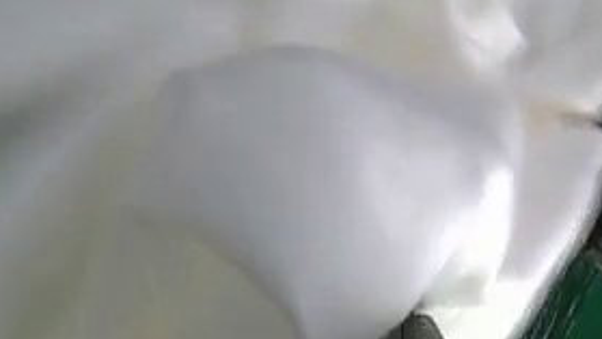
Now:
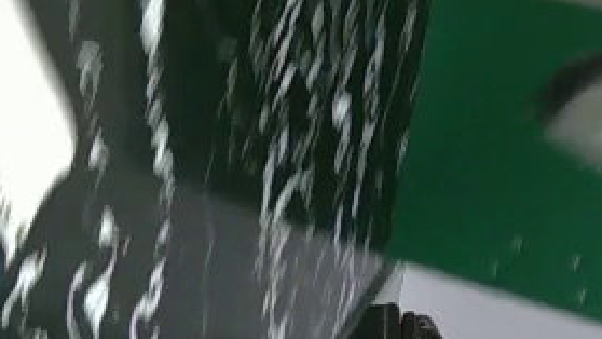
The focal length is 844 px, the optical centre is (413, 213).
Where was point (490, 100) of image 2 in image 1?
out of view
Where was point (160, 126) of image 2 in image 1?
out of view
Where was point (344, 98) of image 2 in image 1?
out of view
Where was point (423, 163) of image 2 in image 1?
out of view
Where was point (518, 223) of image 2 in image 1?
out of view
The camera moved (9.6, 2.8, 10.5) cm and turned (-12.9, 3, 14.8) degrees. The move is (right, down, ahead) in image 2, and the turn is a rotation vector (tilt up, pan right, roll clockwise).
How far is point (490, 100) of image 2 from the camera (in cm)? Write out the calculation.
In image 1: out of view, so can't triangulate
Depth ~ 70.3 cm
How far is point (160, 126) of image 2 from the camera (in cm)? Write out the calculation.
In image 1: out of view, so can't triangulate
Depth ~ 32.1 cm
